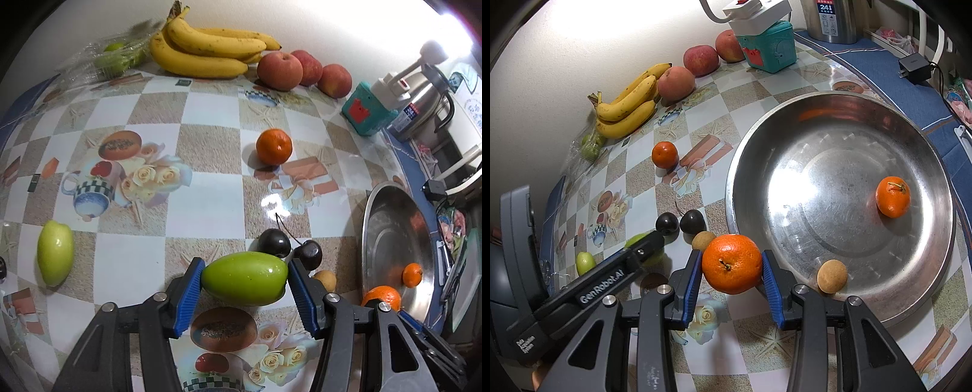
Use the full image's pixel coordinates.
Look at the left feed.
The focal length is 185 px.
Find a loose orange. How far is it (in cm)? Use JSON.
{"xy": [274, 146], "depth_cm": 16.5}
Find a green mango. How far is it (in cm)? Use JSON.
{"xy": [244, 279], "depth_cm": 10.2}
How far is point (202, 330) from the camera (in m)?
0.120
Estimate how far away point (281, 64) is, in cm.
20.7
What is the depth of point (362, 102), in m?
0.233
